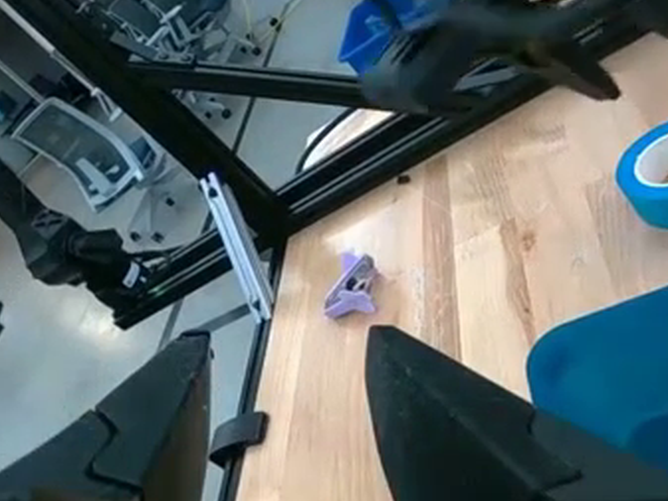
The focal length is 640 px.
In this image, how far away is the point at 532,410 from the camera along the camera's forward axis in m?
0.079

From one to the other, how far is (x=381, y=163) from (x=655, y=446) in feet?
1.171

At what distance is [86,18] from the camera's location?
0.525 meters

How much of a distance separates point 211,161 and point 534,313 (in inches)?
13.34

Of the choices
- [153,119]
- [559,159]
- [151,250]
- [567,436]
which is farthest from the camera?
[151,250]

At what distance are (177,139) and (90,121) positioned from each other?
9.566 feet

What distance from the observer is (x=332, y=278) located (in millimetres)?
574

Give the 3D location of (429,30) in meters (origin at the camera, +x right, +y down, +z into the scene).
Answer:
(0.037, -0.088, 0.265)

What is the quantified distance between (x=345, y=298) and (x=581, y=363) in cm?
23.4

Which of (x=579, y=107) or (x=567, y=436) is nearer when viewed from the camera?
(x=567, y=436)

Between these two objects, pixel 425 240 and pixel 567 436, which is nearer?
pixel 567 436

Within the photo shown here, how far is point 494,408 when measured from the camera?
0.078 m

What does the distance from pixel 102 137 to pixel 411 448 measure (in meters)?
3.525

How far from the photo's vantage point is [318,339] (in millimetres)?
527

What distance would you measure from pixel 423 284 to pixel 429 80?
24.9 centimetres

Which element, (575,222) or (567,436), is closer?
(567,436)

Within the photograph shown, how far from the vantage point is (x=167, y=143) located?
0.595 meters

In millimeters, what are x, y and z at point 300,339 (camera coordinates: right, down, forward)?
(-30, 75, 544)

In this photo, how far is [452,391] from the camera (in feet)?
0.270

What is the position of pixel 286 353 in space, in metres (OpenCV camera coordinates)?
(-0.042, 0.087, 0.544)

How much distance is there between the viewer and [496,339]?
412mm

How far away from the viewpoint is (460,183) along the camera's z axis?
0.541m

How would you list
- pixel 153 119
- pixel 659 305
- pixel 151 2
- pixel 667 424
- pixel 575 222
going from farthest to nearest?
pixel 151 2
pixel 153 119
pixel 575 222
pixel 667 424
pixel 659 305
